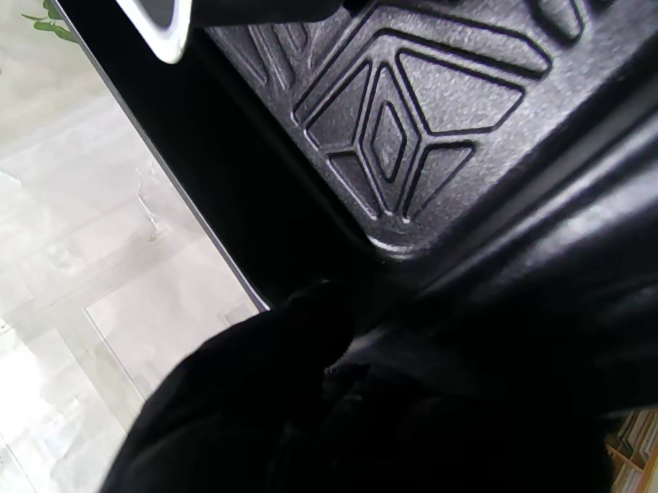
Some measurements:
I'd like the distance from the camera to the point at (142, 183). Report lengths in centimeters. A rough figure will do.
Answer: 60
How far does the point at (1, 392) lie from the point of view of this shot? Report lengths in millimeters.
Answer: 476
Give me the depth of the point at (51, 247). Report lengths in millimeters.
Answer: 544
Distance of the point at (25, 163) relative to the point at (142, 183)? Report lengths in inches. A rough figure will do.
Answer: 7
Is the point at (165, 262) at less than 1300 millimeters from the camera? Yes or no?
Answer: yes
